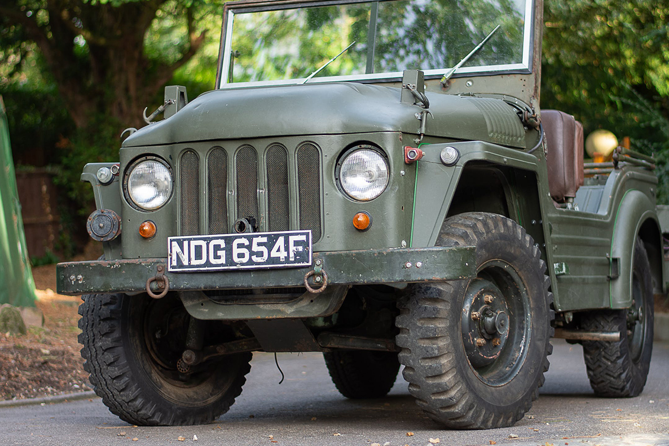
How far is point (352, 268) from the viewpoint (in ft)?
16.3

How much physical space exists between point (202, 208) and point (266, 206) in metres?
0.36

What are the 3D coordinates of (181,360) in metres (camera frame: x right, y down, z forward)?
(-0.91, 0.82, 6.09)

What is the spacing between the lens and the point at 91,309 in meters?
5.90

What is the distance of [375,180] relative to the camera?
5168mm

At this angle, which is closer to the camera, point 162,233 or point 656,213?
point 162,233

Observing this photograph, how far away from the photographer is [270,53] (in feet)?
23.9

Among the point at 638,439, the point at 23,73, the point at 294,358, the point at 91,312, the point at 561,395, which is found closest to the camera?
the point at 638,439

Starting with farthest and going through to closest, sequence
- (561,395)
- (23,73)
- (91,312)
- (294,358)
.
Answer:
(23,73)
(294,358)
(561,395)
(91,312)

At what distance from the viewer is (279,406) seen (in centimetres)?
768

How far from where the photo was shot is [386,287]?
5.80 meters

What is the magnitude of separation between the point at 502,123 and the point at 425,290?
1.41m

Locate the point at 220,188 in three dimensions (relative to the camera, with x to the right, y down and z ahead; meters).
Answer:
(-0.61, -0.19, 5.43)

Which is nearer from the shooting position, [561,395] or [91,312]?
[91,312]

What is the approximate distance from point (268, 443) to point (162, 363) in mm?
1093

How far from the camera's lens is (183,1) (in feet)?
54.0

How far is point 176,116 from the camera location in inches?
220

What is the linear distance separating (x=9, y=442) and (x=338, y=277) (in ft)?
7.05

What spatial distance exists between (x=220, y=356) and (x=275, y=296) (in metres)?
1.15

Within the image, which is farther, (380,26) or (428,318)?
(380,26)

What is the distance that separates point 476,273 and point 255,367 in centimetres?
631

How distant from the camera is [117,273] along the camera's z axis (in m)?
5.40

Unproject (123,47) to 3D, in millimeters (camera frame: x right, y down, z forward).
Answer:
(-3919, -3257, 18913)
